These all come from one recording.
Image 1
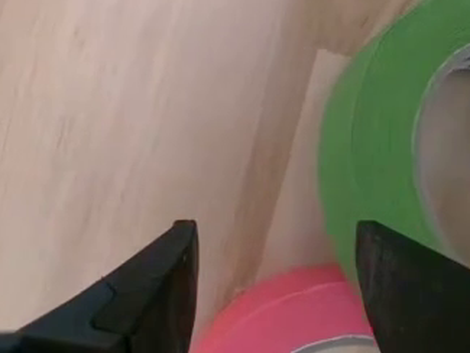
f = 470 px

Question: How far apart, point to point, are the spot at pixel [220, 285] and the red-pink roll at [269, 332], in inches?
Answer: 1.2

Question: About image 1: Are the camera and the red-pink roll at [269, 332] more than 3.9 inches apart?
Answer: Yes

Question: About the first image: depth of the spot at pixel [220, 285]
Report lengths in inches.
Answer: 6.9

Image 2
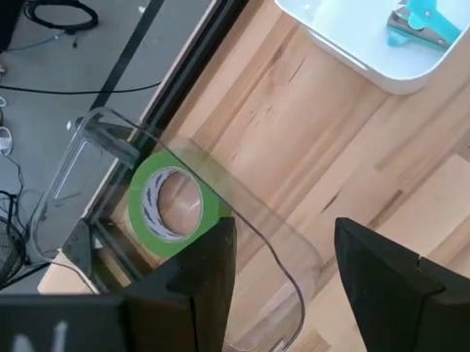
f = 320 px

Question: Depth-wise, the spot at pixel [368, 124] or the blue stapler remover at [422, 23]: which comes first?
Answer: blue stapler remover at [422, 23]

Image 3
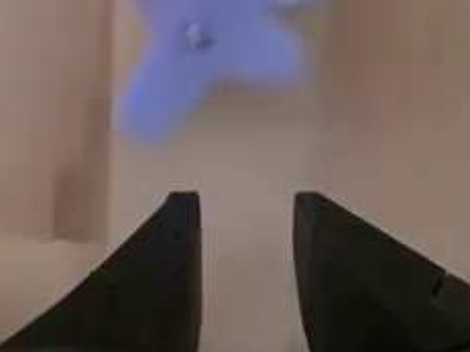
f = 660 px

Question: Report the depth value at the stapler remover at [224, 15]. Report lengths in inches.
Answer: 5.7

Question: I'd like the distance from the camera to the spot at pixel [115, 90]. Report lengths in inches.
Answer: 6.0

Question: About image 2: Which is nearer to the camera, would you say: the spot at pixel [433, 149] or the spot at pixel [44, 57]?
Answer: spot at pixel [433, 149]

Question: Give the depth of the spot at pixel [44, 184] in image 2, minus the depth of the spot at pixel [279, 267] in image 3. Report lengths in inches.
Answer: 65.7

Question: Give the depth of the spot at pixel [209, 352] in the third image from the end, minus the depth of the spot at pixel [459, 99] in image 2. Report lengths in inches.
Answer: -3.7

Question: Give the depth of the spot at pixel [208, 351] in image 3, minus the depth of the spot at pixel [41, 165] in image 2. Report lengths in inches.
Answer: -65.9

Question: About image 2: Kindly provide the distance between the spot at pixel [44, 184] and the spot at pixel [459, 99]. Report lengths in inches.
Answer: 79.5

